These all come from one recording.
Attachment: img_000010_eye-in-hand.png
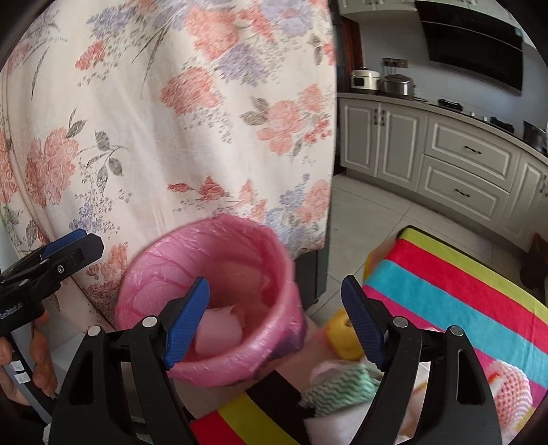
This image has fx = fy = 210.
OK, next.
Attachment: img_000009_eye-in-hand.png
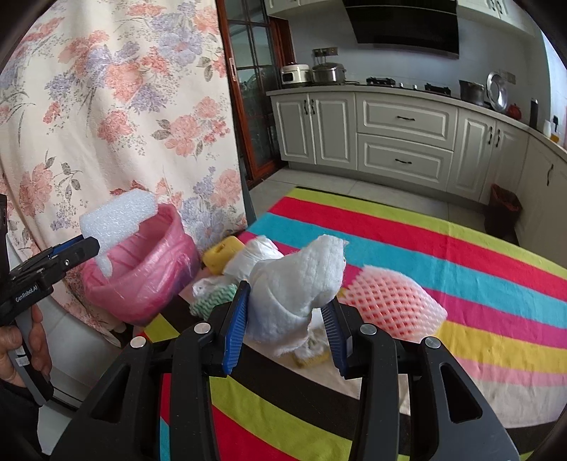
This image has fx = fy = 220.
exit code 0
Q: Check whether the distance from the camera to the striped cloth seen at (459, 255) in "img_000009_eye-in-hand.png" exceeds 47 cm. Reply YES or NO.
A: NO.
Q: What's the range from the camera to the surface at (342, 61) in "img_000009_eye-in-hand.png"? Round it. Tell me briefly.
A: About 152 cm.
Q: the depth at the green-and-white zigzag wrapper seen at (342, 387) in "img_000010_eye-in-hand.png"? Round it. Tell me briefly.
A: Somewhere near 14 cm.
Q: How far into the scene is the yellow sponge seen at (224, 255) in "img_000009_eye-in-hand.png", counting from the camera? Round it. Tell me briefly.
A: Maybe 33 cm.
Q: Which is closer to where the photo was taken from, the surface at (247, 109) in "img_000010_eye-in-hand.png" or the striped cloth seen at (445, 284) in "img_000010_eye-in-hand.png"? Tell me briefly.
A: Should be the striped cloth seen at (445, 284) in "img_000010_eye-in-hand.png".
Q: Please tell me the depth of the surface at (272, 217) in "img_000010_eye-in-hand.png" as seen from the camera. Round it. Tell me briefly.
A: Depth: 47 cm.
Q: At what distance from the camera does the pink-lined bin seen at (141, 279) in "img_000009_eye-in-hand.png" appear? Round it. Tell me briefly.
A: Maybe 27 cm.
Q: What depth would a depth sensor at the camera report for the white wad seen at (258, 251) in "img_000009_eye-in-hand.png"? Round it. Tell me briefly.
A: 27 cm or so.
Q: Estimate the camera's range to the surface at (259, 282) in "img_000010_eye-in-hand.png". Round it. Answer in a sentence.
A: Its depth is about 37 cm.
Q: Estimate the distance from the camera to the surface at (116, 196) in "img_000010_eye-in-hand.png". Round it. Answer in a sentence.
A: Its depth is about 25 cm.
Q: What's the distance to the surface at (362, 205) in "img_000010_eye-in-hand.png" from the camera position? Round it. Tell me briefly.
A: 152 cm, roughly.
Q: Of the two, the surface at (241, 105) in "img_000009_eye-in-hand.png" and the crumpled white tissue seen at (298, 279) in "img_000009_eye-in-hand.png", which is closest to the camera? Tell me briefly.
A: Should be the crumpled white tissue seen at (298, 279) in "img_000009_eye-in-hand.png".
